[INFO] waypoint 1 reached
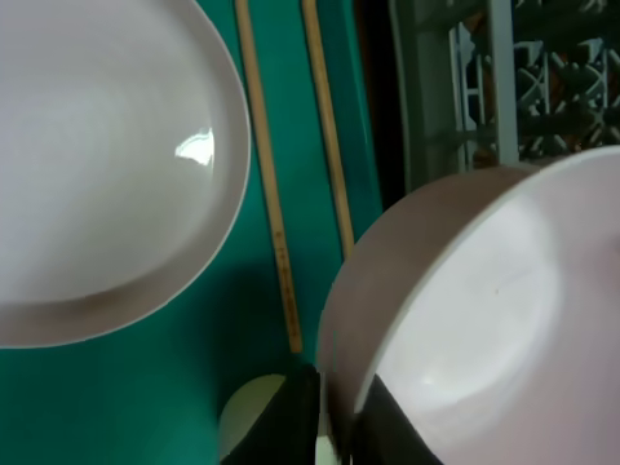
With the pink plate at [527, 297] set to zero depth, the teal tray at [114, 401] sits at 94 mm.
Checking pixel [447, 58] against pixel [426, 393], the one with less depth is pixel [426, 393].
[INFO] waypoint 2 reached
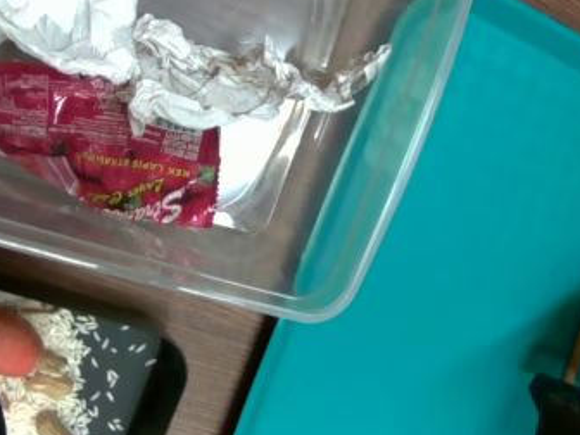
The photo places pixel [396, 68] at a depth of 311 mm.
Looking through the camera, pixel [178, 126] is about 268 mm away.
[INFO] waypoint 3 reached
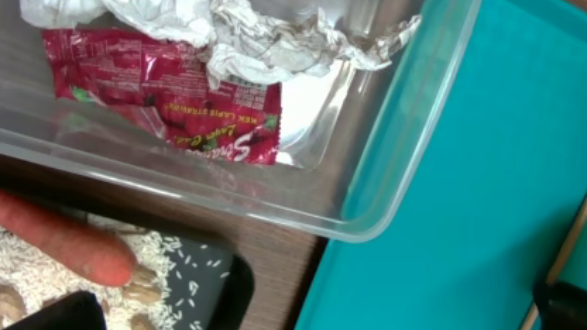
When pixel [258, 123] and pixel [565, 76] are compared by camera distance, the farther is pixel [565, 76].
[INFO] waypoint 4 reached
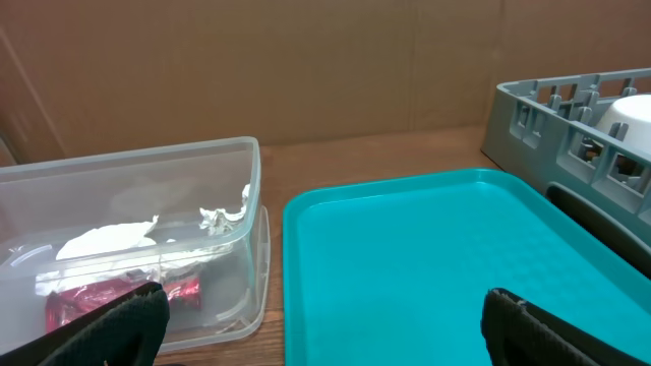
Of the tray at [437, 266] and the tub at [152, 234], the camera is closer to the tray.
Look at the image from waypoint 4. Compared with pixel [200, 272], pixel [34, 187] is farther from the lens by 127 mm.
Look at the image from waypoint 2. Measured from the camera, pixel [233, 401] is 345 mm away.
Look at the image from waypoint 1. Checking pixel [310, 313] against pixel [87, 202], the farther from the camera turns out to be pixel [310, 313].
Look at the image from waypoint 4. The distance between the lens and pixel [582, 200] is 340 mm.
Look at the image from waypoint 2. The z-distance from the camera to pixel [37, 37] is 240 mm.
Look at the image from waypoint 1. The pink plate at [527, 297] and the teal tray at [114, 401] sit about 208 mm from each other.
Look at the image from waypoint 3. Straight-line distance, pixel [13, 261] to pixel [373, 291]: 246 mm.
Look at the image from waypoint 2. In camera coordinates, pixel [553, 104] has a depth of 366 mm.
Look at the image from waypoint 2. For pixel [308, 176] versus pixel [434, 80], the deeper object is pixel [308, 176].
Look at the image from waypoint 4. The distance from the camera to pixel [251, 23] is 515 mm.
